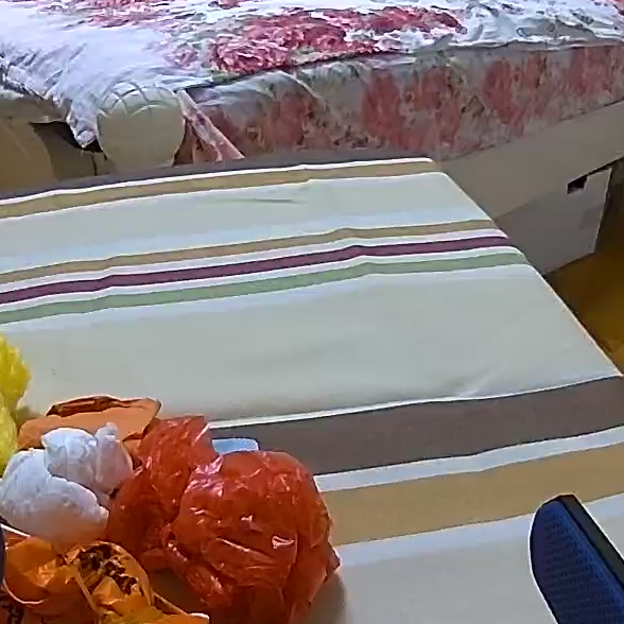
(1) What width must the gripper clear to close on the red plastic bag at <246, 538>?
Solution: About 5 centimetres
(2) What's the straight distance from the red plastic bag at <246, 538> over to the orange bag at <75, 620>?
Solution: About 5 centimetres
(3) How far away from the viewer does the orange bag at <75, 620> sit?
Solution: About 16 centimetres
